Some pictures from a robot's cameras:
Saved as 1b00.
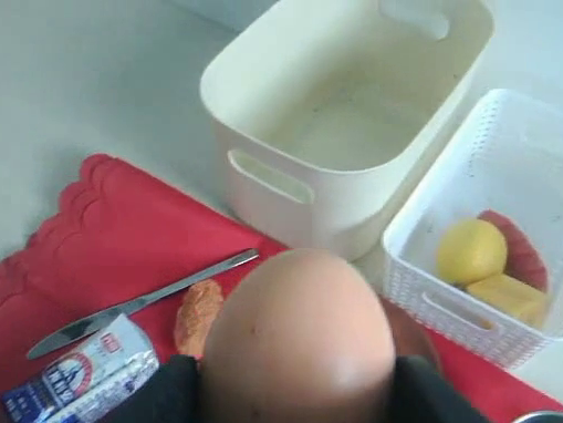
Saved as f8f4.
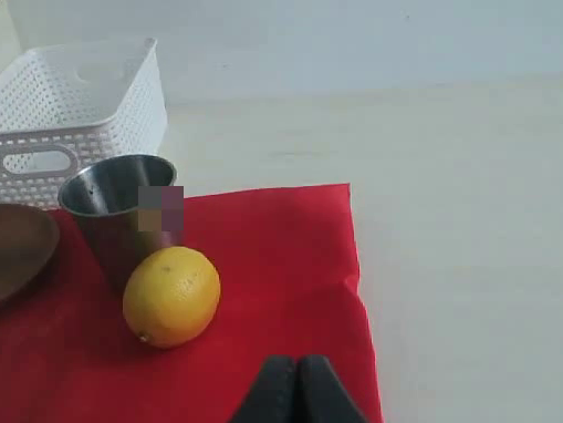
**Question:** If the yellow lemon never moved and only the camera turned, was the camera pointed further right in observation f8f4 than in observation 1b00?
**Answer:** Yes.

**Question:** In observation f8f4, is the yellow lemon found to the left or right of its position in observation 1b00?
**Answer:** Left.

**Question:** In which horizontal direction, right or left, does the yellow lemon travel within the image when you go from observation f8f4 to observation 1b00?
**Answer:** Right.

